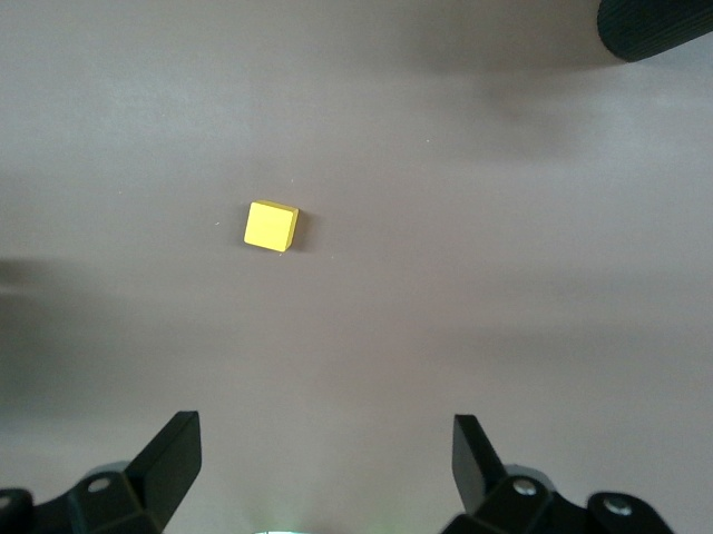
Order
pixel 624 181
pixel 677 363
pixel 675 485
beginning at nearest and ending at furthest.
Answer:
pixel 624 181 < pixel 677 363 < pixel 675 485

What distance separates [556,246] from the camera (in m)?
0.55

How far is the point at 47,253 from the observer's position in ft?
1.88

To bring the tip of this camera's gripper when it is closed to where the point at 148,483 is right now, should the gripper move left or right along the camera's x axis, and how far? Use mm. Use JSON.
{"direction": "left", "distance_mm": 45}

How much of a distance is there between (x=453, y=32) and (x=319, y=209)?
26.1cm

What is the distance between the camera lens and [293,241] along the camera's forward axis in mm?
557

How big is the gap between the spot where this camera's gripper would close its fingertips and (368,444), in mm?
493

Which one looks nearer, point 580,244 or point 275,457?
point 580,244

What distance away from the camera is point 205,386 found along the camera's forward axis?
0.61 metres

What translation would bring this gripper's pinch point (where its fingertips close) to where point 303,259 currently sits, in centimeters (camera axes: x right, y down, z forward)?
(-6.2, -7.1, 39.8)

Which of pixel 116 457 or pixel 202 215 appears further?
pixel 116 457

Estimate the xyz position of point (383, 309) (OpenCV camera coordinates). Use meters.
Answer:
(0.032, 0.054, 0.572)

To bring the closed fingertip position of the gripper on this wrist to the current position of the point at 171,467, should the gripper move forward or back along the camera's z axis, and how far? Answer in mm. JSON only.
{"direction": "back", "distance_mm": 37}

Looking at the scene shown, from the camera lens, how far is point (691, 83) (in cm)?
50.0

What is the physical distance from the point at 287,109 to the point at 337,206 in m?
0.13

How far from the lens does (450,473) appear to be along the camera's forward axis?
0.62m

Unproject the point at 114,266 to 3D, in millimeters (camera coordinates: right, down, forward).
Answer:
(-328, -3, 573)

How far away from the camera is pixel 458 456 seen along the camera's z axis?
0.14 metres

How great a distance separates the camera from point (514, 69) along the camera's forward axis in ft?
1.65

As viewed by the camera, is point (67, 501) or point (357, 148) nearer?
point (67, 501)

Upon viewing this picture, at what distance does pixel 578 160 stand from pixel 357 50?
299 millimetres

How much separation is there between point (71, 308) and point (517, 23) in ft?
2.22

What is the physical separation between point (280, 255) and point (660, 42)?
475mm

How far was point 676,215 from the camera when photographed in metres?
0.53

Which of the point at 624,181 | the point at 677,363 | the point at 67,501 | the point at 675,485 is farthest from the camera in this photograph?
the point at 675,485

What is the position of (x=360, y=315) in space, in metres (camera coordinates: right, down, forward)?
(0.001, 0.062, 0.576)

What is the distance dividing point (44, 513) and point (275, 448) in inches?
22.12
